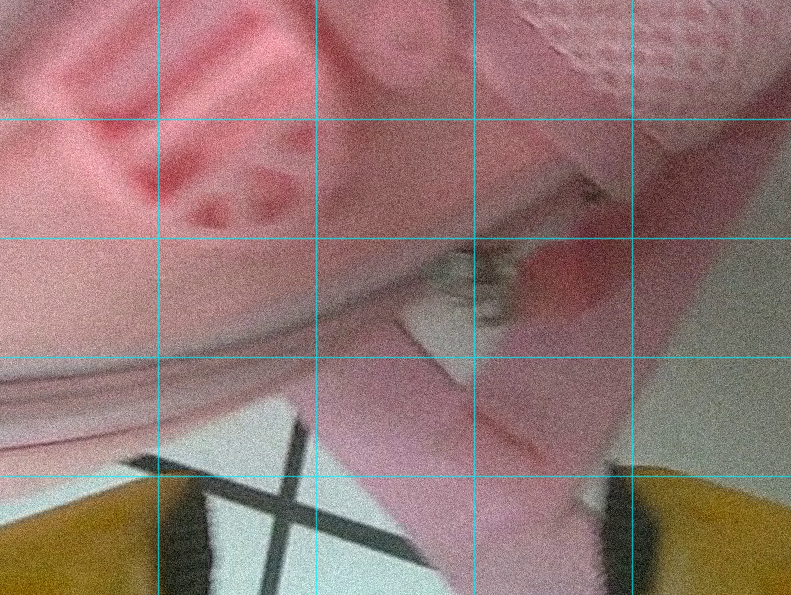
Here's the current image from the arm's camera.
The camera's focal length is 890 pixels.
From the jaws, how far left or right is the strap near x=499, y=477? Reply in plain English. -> That's 1.8 centimeters to the right.
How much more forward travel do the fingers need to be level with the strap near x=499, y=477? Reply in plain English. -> About 5.0 centimeters, forward only.
